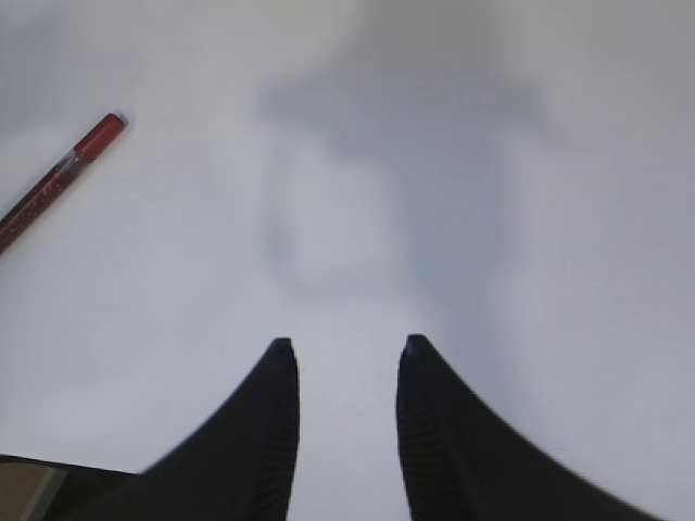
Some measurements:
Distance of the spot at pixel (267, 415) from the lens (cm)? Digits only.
8.4
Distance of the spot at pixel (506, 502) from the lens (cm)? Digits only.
6.2
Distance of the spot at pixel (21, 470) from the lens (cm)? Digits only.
37.0
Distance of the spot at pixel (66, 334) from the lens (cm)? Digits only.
35.9
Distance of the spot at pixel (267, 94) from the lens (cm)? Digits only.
34.2
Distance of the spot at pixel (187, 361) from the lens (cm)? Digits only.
35.5
